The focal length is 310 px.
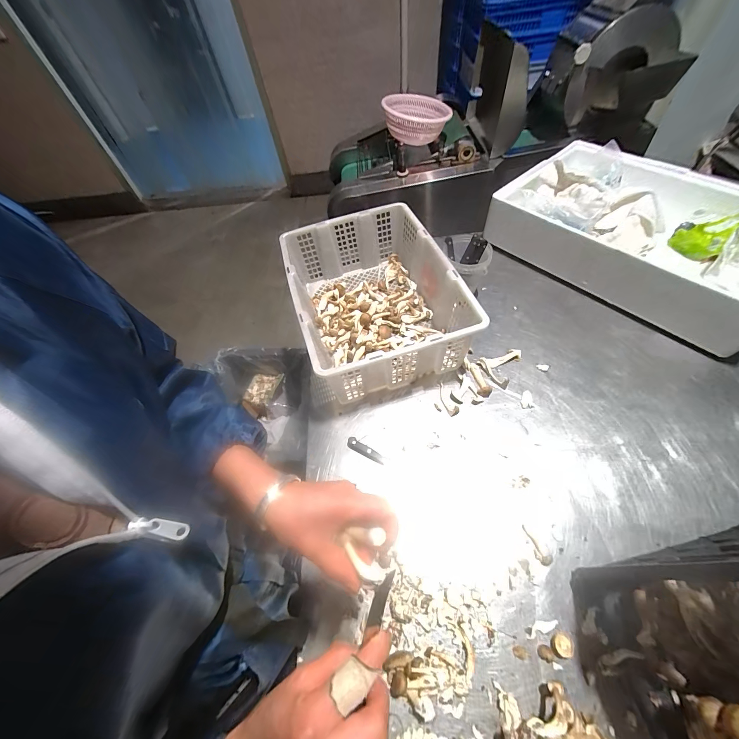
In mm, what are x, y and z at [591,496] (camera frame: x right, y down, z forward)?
(413, 236, 578)

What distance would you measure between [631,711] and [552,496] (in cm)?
27.7

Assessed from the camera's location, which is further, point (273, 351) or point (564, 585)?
point (273, 351)

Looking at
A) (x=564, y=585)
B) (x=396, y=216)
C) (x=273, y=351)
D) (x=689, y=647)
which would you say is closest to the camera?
(x=689, y=647)

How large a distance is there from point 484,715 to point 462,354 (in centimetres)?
59.1

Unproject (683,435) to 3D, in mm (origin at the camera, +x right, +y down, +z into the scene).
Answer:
(649, 136, 641)

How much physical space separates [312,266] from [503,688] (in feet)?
3.207

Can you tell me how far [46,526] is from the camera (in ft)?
0.526

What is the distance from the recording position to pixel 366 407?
703 mm

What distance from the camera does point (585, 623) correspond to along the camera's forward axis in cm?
47.1

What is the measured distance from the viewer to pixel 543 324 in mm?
810

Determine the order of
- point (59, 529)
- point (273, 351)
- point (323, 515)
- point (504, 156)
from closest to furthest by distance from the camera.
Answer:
1. point (59, 529)
2. point (323, 515)
3. point (273, 351)
4. point (504, 156)

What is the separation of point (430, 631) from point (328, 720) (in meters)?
0.323

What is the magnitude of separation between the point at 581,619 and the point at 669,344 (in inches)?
26.97

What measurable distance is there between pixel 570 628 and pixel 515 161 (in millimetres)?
1697

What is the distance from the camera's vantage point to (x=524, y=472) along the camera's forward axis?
60.2 cm

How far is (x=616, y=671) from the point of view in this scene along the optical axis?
440mm

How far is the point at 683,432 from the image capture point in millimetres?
645

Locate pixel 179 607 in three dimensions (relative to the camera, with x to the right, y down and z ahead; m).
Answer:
(-0.138, 0.173, 0.226)

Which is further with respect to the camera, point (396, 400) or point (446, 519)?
point (396, 400)

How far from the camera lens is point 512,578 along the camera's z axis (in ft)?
1.660

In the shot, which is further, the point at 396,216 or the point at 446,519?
the point at 396,216

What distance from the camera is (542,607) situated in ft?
1.598
